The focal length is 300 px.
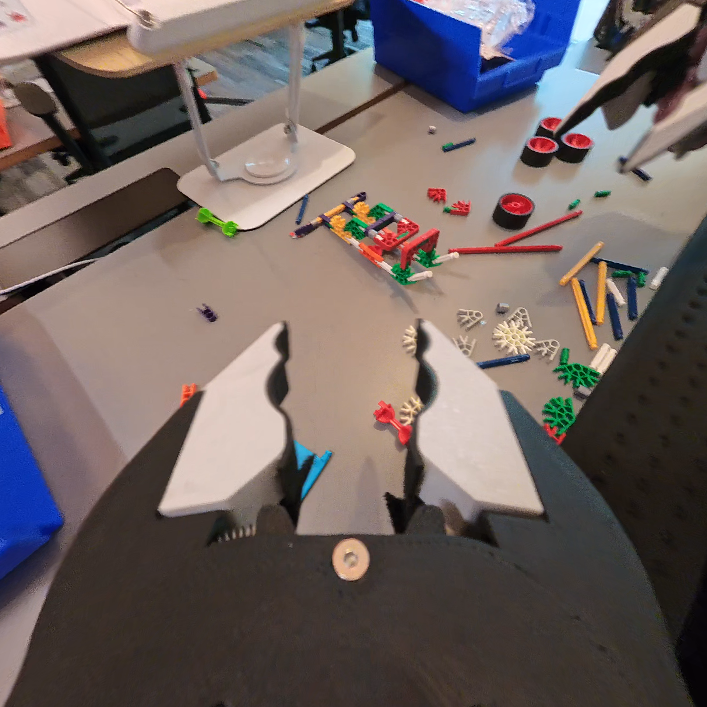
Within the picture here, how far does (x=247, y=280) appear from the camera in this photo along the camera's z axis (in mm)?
339

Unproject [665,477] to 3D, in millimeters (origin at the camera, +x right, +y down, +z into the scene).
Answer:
(225, 89, 214)

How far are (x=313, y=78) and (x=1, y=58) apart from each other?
1.694 feet

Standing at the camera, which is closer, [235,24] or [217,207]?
[235,24]

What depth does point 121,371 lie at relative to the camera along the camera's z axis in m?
0.289

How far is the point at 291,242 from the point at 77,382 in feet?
0.864

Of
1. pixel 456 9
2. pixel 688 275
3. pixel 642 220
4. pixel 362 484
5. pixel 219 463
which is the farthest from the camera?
pixel 456 9

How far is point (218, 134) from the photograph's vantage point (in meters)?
0.488

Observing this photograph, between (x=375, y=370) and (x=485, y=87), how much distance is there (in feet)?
1.639

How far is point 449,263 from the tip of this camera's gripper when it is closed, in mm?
239

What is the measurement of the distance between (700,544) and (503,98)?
65.4 cm

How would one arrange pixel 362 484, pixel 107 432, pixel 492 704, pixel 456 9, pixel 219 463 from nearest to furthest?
pixel 492 704, pixel 219 463, pixel 362 484, pixel 107 432, pixel 456 9

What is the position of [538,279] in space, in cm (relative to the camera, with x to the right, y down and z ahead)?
(20.5, -8.2, 32.9)

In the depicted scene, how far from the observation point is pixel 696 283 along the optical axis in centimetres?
29.3

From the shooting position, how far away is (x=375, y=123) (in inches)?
19.35

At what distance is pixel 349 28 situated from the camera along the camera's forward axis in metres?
2.272

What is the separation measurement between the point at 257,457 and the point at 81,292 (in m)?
0.403

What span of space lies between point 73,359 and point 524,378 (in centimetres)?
43.8

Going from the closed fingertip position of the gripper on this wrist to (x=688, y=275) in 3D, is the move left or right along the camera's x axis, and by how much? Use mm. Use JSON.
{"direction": "right", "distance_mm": 339}

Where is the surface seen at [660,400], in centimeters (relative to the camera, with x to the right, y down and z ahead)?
(24.8, 3.8, 24.0)

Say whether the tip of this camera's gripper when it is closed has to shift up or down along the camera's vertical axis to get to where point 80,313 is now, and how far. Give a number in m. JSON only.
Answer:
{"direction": "up", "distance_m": 0.028}

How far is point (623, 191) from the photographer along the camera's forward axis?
0.394m

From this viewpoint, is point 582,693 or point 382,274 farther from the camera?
point 382,274

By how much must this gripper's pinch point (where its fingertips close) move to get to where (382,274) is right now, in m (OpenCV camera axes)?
(0.033, -0.075, 0.187)

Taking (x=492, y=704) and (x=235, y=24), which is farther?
(x=235, y=24)

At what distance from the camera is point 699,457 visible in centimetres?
21.9

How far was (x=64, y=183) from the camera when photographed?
6.852 feet
